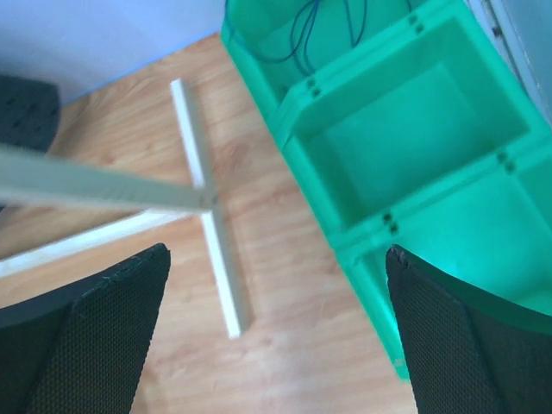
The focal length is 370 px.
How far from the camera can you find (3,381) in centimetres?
6.6

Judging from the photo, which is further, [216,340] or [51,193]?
[216,340]

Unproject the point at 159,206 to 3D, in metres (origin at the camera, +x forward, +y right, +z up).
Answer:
(0.297, -0.091, 0.000)

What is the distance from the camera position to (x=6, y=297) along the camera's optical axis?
1.585 ft

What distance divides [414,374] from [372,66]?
23.4 centimetres

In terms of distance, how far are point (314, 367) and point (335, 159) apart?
204 mm

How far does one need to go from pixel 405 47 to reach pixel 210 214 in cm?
23.2

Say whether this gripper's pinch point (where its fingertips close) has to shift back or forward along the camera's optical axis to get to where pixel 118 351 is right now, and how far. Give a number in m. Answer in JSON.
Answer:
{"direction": "back", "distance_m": 0.042}

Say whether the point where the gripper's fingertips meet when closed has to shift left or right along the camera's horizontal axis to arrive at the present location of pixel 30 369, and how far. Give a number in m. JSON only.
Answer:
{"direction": "left", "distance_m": 0.047}

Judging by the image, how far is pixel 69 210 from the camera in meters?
0.460

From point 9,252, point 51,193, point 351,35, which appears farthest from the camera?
point 9,252

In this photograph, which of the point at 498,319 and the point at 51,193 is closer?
the point at 498,319

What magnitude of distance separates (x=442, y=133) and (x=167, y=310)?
1.104 feet

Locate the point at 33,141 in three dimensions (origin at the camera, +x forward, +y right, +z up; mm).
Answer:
(390, -251, 67)

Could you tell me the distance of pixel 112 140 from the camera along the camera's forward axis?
1.462ft

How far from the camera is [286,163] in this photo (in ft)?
1.120

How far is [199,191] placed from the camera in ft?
1.194

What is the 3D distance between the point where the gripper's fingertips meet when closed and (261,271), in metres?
0.237

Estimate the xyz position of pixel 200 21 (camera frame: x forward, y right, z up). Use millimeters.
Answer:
(391, -79, 195)

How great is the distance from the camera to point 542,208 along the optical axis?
29.5 centimetres

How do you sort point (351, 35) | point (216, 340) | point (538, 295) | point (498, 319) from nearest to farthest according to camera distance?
point (498, 319), point (538, 295), point (351, 35), point (216, 340)

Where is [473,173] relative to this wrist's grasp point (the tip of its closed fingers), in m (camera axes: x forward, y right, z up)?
(0.105, 0.139, 0.042)

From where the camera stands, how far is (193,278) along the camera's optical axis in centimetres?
40.5

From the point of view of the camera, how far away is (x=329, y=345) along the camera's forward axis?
0.357m

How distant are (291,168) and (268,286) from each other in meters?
0.125

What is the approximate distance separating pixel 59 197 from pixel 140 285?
11.8cm

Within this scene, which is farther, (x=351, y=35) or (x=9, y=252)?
(x=9, y=252)
